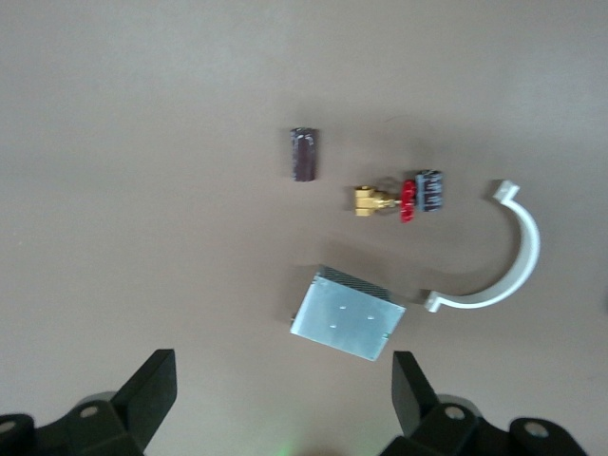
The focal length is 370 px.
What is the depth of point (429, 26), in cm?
40.8
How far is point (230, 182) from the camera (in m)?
0.48
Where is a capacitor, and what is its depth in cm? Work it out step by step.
Location: (304, 154)
Endpoints: (304, 127), (304, 181)
Size in the image = 181 - 127 = 54 px
Physical size ≈ 6.4 cm
Depth = focal length * physical size / size in the image = 370 * 6.4 / 54 = 43.9 cm
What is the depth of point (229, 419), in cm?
63.0
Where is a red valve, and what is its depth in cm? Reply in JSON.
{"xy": [392, 198], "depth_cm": 45.7}
